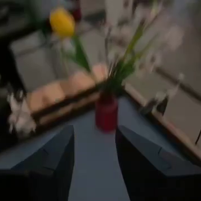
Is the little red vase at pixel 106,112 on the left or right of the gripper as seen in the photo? right
